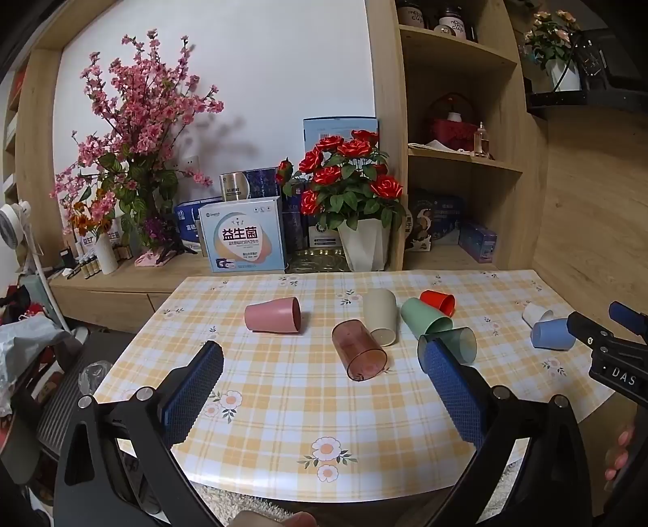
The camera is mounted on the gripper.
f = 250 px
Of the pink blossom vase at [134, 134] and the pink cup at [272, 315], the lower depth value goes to the pink cup.
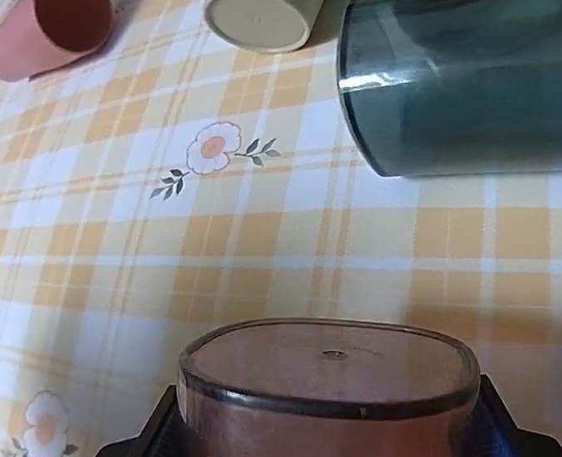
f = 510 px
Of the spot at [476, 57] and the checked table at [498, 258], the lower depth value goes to the spot at [476, 57].
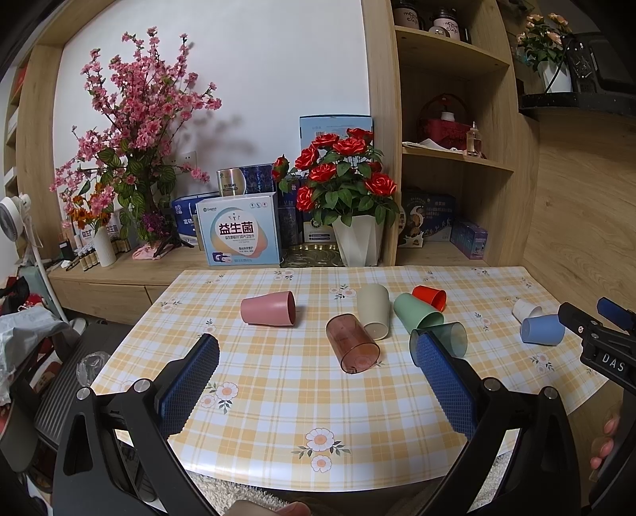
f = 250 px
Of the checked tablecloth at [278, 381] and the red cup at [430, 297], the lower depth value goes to the checked tablecloth.
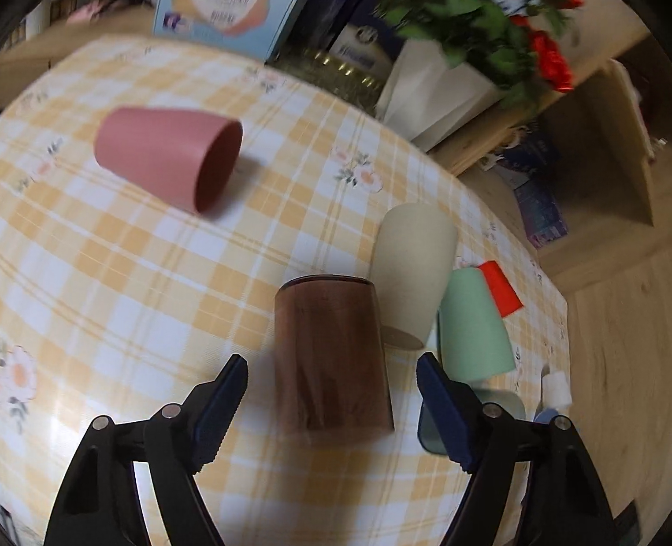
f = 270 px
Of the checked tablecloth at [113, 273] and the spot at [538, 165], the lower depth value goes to the checked tablecloth at [113, 273].
